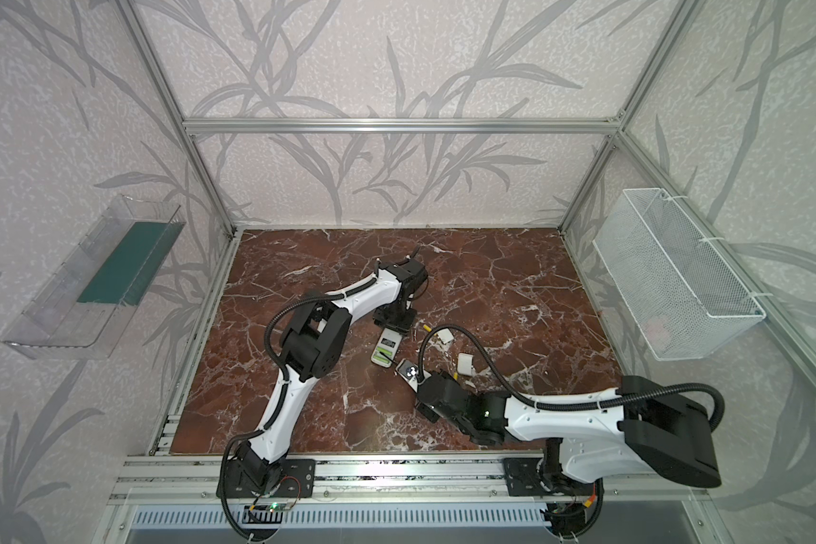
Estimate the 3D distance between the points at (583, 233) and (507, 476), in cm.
82.6
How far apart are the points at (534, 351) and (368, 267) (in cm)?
54.2
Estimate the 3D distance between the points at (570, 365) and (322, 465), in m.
0.672
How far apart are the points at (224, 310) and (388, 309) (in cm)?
52.1
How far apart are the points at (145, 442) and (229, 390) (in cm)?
21.9
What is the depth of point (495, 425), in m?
0.583
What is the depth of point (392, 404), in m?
0.861
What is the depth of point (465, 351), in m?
0.955
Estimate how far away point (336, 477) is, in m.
0.767
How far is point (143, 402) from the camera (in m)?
0.843
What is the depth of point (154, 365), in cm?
88.6
